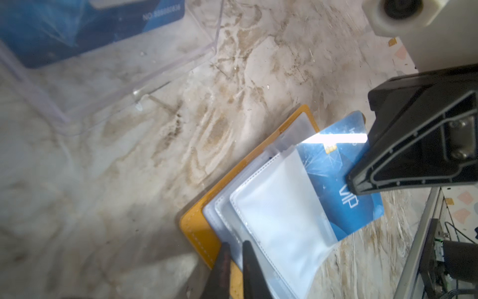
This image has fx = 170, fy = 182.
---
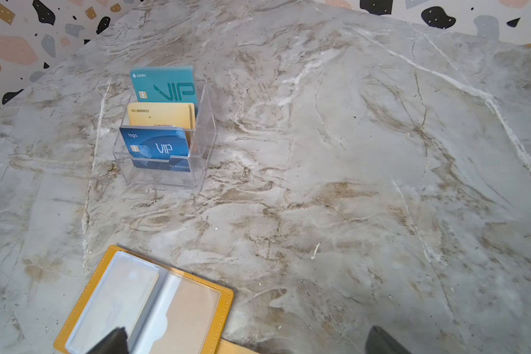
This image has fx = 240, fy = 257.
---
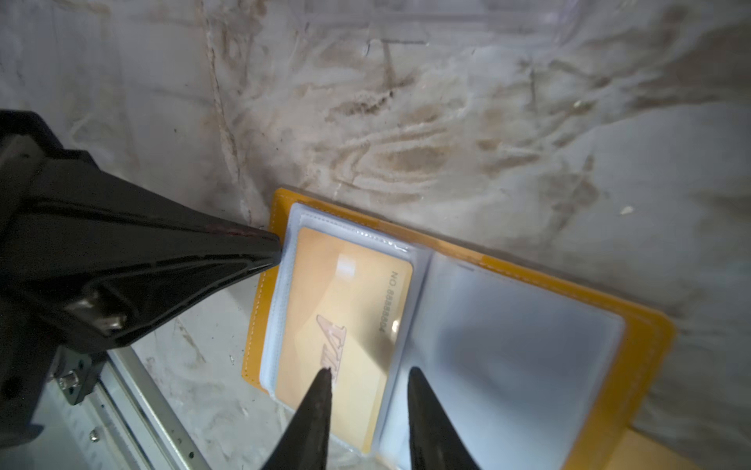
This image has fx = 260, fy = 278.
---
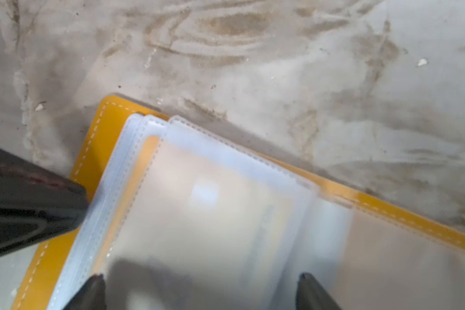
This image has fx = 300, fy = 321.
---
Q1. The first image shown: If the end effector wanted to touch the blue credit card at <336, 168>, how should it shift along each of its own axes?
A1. 7.0cm to the right, then 3.0cm up, then 3.7cm forward.

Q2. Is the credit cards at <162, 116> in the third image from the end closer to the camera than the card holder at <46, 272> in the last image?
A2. No.

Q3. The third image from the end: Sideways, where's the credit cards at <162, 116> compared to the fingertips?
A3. 10.1cm to the left.

